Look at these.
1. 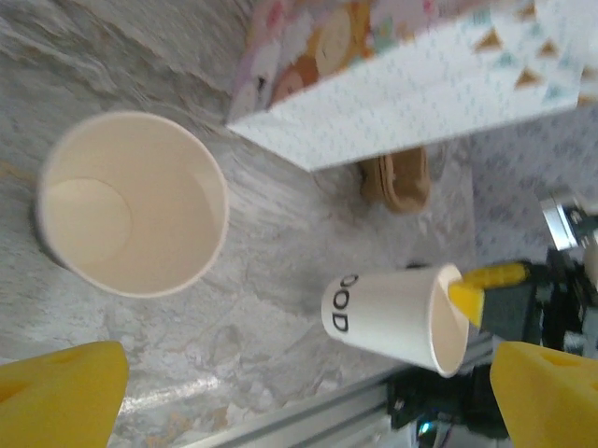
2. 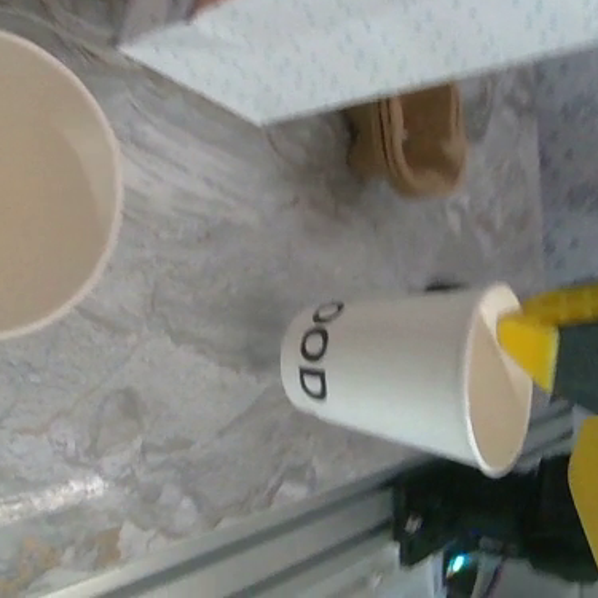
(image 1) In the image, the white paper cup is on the right.
